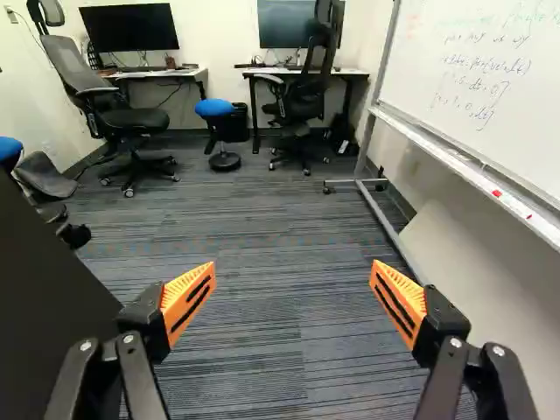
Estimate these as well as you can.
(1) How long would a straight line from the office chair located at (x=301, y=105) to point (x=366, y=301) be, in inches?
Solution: My estimate is 62.1 in.
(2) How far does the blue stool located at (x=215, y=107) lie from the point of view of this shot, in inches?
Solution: Its depth is about 66.8 in.
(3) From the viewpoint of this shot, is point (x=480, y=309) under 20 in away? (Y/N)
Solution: N
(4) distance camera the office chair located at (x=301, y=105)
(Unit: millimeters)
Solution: 1756 mm or so.
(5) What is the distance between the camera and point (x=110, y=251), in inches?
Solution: I'd estimate 50.1 in.
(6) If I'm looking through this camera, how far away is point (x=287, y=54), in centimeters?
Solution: Maybe 221.1 cm.
